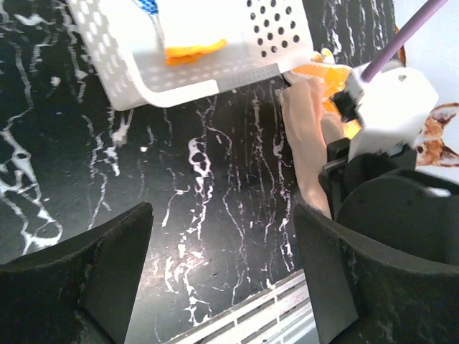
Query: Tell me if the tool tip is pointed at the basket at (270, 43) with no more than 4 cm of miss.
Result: nope
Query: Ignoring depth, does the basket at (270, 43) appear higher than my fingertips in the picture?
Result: yep
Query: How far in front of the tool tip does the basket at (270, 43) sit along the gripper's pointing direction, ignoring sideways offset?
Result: roughly 24.7 cm
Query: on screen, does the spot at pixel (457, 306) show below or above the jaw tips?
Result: below
